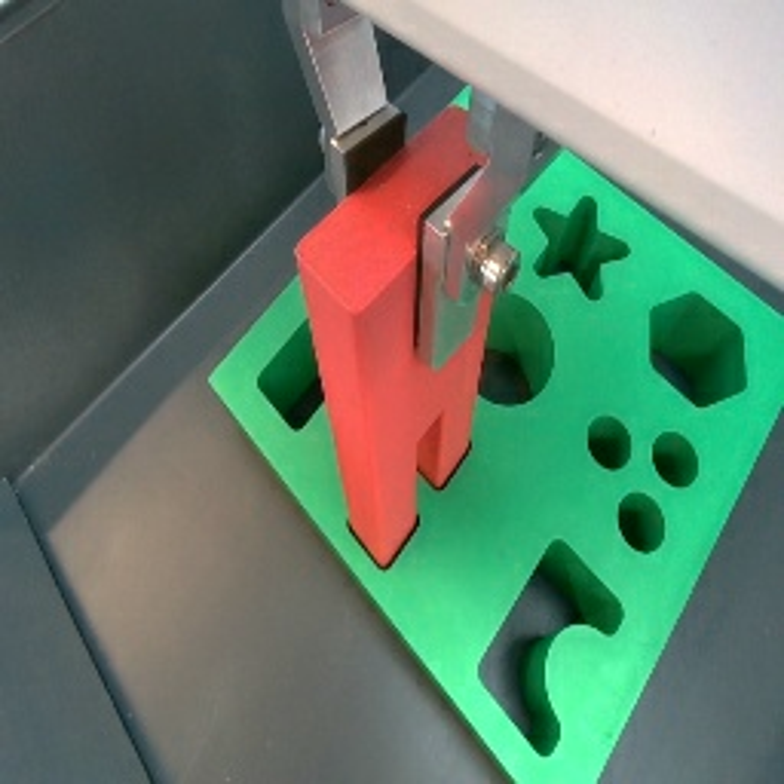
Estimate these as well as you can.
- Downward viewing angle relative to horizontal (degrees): 65
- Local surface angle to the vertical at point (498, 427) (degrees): 89
